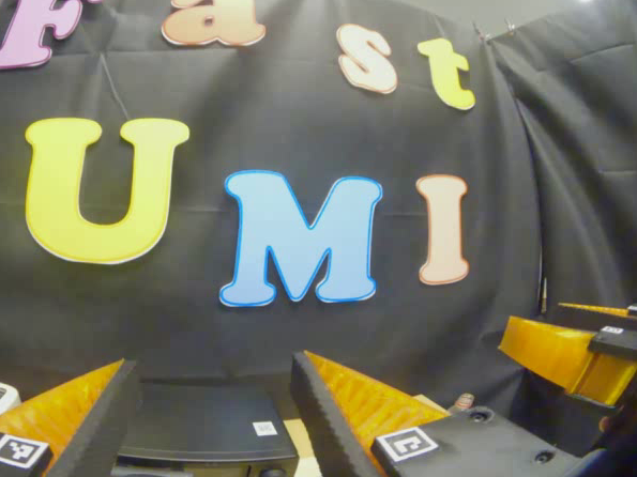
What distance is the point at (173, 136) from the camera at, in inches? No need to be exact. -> approx. 25 inches
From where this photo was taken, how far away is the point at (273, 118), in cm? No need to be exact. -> approx. 71 centimeters
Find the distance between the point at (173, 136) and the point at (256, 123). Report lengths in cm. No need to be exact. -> approx. 18 centimeters
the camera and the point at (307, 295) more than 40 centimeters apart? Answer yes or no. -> yes
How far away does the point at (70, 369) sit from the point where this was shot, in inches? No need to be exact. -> approx. 22 inches
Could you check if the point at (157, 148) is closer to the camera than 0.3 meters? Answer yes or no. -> no
